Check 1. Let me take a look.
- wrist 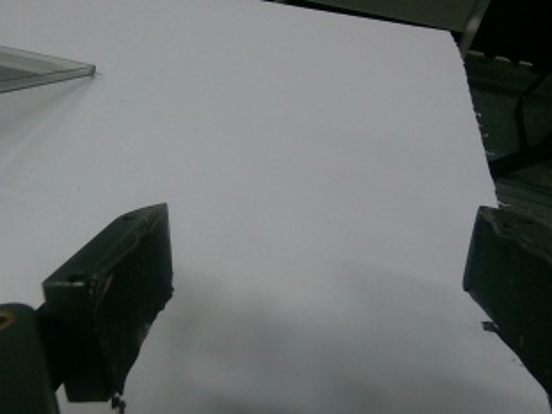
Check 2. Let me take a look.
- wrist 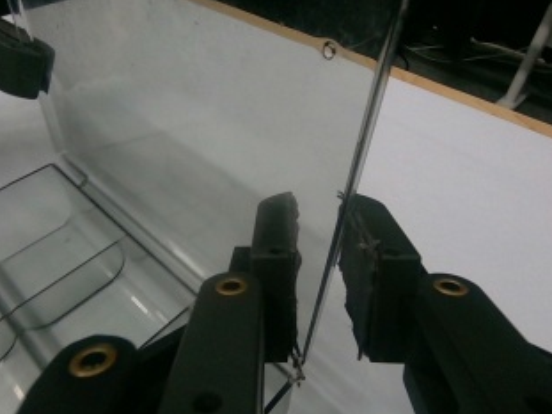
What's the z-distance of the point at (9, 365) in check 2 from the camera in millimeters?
182 millimetres
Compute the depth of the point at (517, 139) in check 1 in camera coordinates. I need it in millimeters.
1374 millimetres
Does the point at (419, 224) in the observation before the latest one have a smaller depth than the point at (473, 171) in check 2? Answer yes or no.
Yes
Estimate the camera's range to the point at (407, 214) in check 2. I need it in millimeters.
255 millimetres
